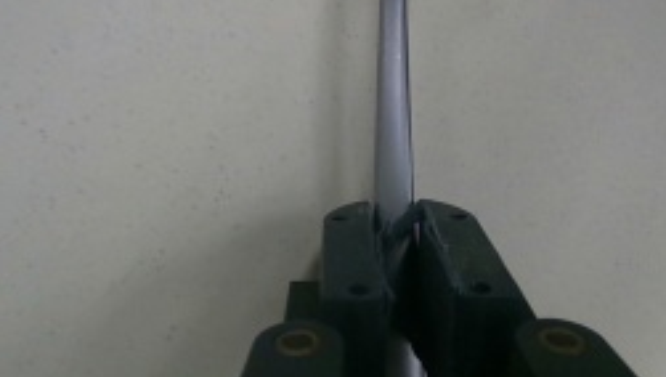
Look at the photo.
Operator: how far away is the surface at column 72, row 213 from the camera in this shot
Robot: 9.9 centimeters.
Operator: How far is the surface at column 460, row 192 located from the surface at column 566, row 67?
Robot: 4.7 centimeters.
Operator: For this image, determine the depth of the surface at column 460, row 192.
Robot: 12.9 centimeters.
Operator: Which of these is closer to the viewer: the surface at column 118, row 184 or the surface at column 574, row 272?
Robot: The surface at column 118, row 184.
